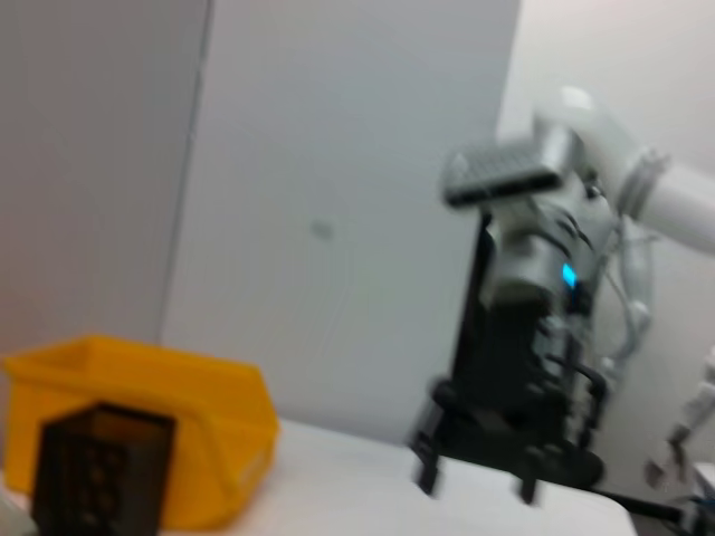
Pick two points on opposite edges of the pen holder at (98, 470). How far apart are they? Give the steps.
Actual span: about 9.4 cm
Edges: (36, 464), (166, 482)
Span in pixels = sqrt((166 - 36)^2 + (482 - 464)^2) = 131 px
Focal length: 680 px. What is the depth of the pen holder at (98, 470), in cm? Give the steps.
Depth = focal length * actual span / span in pixels = 680 * 9.4 / 131 = 48.8 cm
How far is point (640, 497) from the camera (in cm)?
277.5
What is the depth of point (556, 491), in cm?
80.5
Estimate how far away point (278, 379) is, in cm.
93.8
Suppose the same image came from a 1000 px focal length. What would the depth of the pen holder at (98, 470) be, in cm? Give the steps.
Depth = focal length * actual span / span in pixels = 1000 * 9.4 / 131 = 71.8 cm
